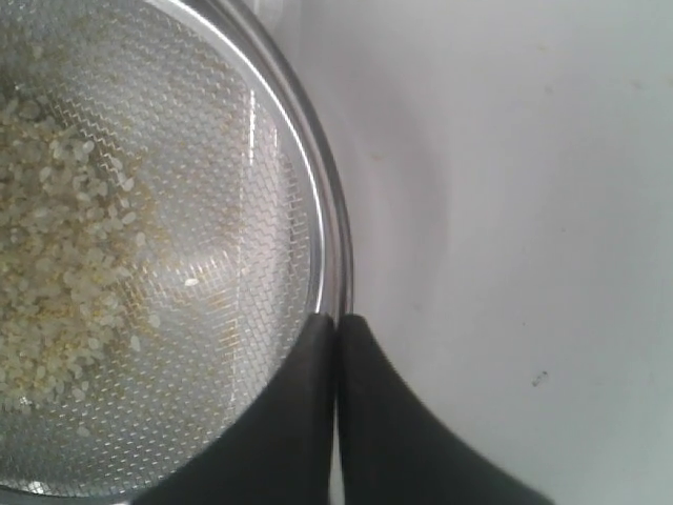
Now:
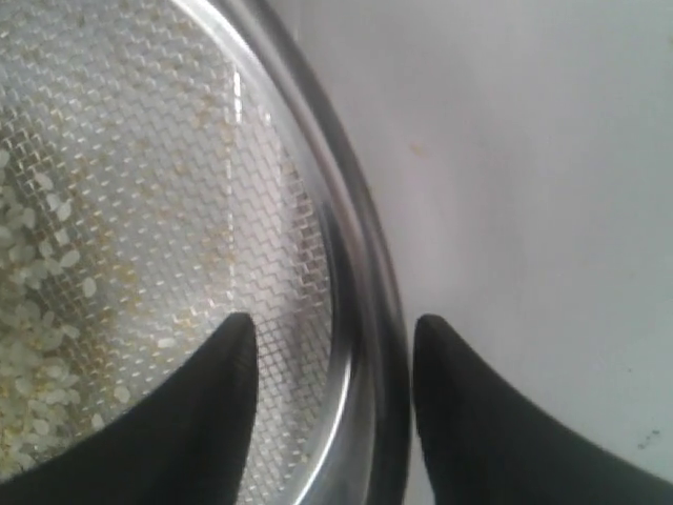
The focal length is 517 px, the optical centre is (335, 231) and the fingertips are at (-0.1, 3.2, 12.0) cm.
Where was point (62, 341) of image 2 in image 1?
[116, 279]
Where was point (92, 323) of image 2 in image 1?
[138, 267]
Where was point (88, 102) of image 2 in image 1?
[154, 112]
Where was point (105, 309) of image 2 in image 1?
[148, 257]
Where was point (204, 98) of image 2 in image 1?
[231, 112]
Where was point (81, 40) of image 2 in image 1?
[153, 72]
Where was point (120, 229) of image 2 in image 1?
[165, 200]
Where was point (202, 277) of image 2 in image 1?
[220, 235]
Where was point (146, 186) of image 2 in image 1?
[187, 170]
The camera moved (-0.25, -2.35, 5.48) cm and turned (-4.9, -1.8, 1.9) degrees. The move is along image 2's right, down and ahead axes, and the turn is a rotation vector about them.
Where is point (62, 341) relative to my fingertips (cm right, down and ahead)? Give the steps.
In image 1: (116, 279)
Lens distortion: small
With the camera's turn undone = (116, 279) rotated by (4.9, 1.8, -1.9) degrees = (137, 241)
Shift in y = 241 − 341 = -100 px
Pixels from centre = 241 − 231 = 10 px
Depth = (focal length × move down − pixels from centre × move ahead) / shift = (517 × (-2.35) − 10 × 5.48) / (-100) = (-1214.95 − 54.8) / (-100) = -1269.75 / (-100) = 12.7 cm
Right of the camera = (x − centre x) × depth / focal length = (62 − 335) × 12.7 / 517 = -6.7 cm
Down from the camera = (y − centre y) × depth / focal length = (341 − 231) × 12.7 / 517 = 2.7 cm
From the fingertips = (right, down, depth) − fingertips = (-6.7, 2.7, 12.7) − (-0.1, 3.2, 12.0) = (-6.6, -0.5, 0.7) cm
Between the fingers? no
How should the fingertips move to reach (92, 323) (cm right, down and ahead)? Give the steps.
In image 1: (138, 267)
Lens distortion: small
With the camera's turn undone = (138, 267) rotated by (4.9, 1.8, -1.9) degrees = (157, 229)
Shift in y = 229 − 323 = -94 px
Pixels from centre = 229 − 231 = -2 px
Depth = (focal length × move down − pixels from centre × move ahead) / shift = (517 × (-2.35) − (-2) × 5.48) / (-94) = (-1214.95 − (-10.96)) / (-94) = -1203.99 / (-94) = 12.8 cm
Right of the camera = (x − centre x) × depth / focal length = (92 − 335) × 12.8 / 517 = -6.0 cm
Down from the camera = (y − centre y) × depth / focal length = (323 − 231) × 12.8 / 517 = 2.3 cm
From the fingertips = (right, down, depth) − fingertips = (-6.0, 2.3, 12.8) − (-0.1, 3.2, 12.0) = (-5.9, -0.9, 0.8) cm
Between the fingers? no
